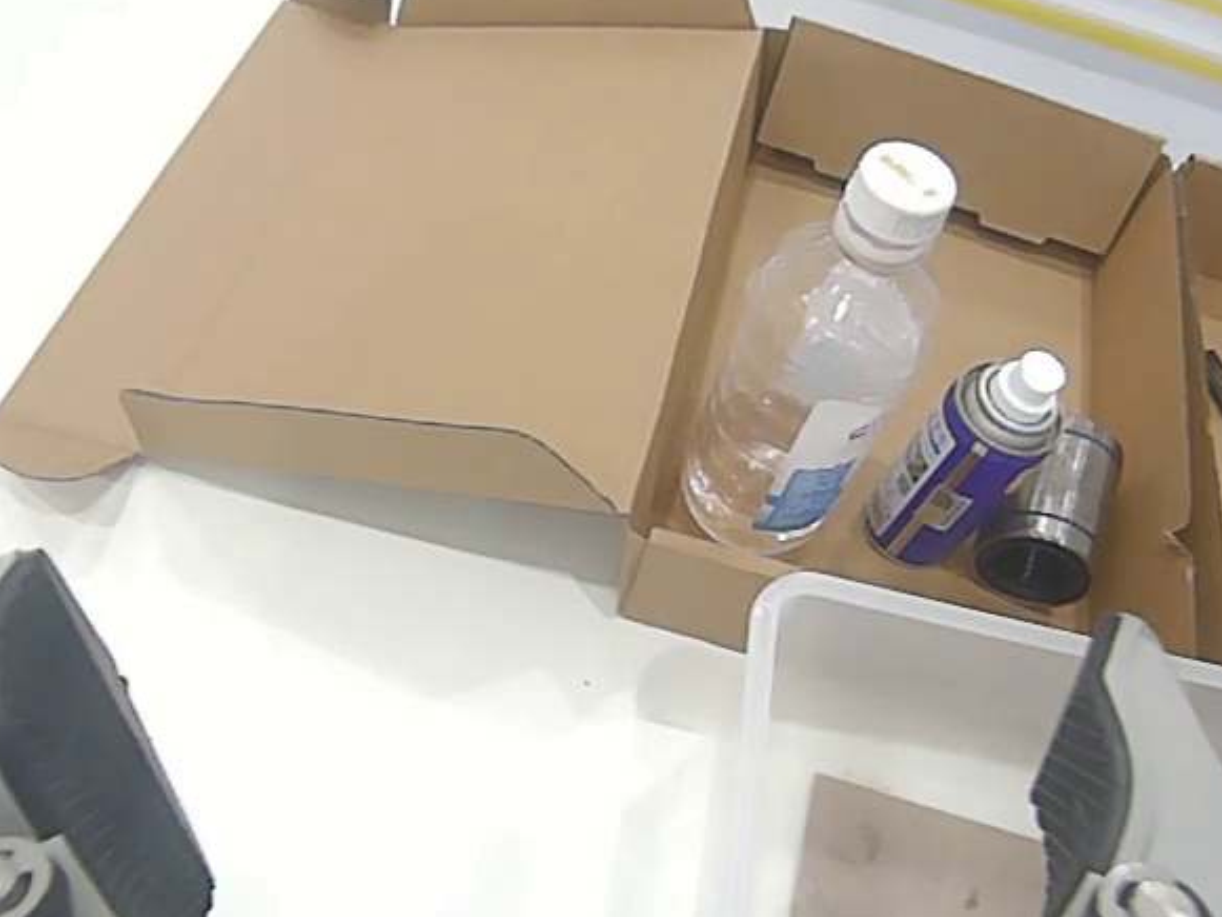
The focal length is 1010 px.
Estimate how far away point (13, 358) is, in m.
0.43
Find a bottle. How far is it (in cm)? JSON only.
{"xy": [831, 318], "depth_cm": 31.8}
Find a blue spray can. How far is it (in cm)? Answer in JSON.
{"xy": [991, 428], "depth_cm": 36.5}
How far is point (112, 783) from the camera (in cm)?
10.6
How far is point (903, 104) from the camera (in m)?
0.52
